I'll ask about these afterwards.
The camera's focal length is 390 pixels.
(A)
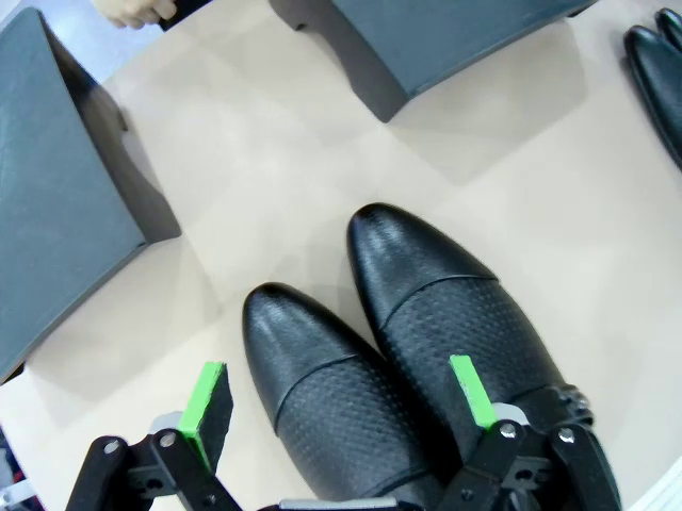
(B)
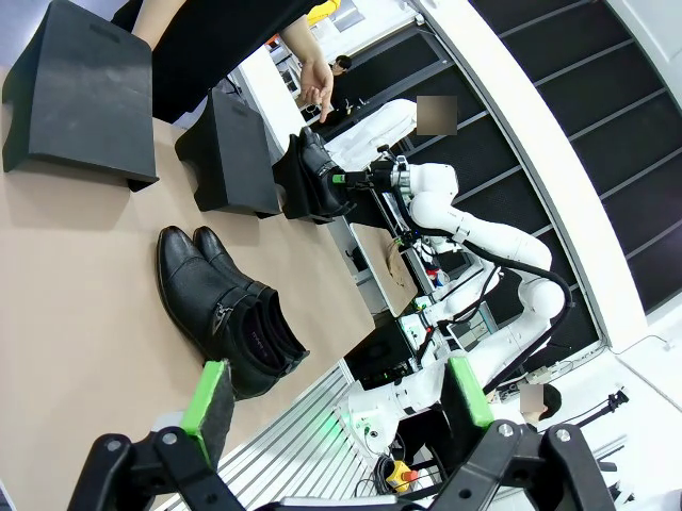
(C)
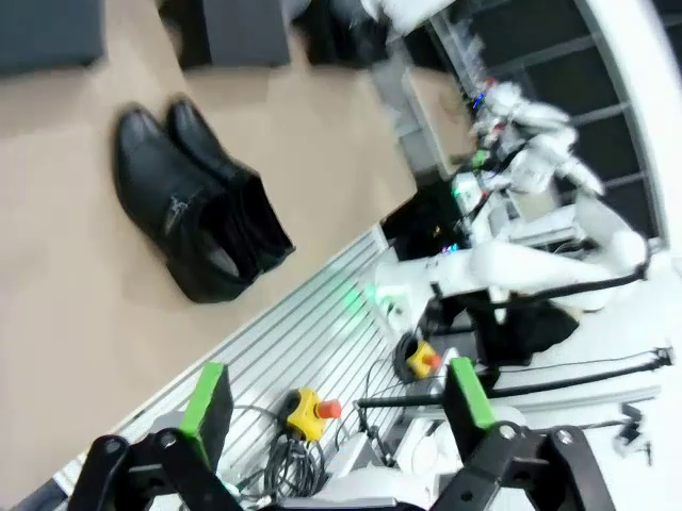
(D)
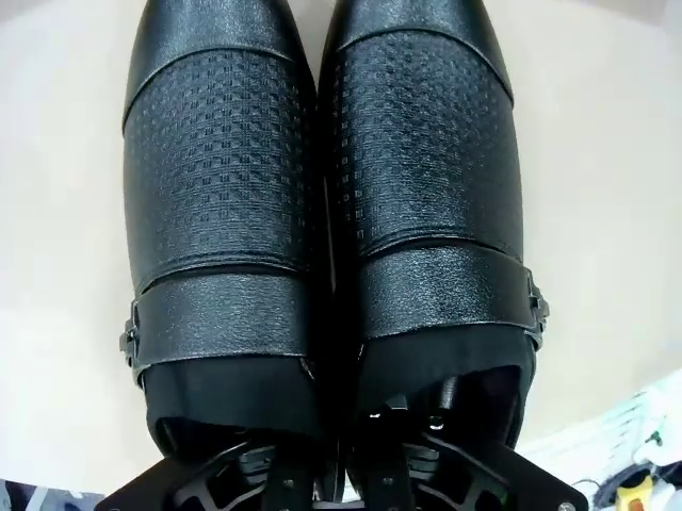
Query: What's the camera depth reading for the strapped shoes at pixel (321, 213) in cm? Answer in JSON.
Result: {"answer_cm": 12.3}
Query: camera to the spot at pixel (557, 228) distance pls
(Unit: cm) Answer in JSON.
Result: {"answer_cm": 20.7}
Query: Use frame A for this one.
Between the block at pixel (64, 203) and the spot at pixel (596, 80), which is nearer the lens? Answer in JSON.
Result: {"answer": "block at pixel (64, 203)"}
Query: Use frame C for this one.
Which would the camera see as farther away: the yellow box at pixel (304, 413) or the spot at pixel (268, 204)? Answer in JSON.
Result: {"answer": "yellow box at pixel (304, 413)"}
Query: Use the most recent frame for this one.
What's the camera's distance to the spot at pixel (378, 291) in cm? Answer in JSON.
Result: {"answer_cm": 10.9}
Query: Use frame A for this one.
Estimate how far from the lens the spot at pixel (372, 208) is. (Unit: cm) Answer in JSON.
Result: {"answer_cm": 22.8}
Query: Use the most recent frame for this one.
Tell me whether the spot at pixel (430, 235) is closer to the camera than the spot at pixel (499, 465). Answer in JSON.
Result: {"answer": false}
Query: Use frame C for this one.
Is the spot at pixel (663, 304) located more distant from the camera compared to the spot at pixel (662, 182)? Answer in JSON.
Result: {"answer": false}
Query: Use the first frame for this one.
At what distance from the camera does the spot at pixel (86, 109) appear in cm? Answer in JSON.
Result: {"answer_cm": 21.8}
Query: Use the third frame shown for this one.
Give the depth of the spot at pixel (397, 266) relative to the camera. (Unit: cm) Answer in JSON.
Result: {"answer_cm": 105.9}
